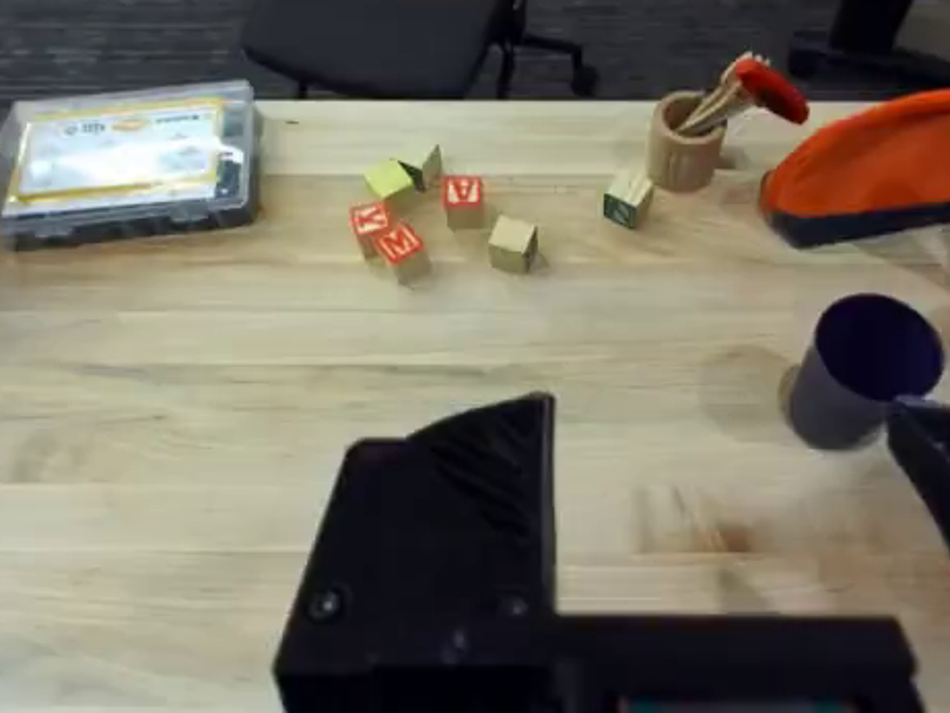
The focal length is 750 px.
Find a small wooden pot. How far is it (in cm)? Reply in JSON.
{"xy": [679, 159], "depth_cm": 60.2}
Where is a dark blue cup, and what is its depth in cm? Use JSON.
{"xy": [872, 363], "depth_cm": 50.0}
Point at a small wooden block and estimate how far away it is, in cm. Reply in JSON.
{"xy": [514, 238], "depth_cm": 57.6}
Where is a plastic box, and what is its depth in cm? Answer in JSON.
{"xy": [124, 165], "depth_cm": 60.3}
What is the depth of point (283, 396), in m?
0.55
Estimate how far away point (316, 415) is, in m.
0.54
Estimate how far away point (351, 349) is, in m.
0.57
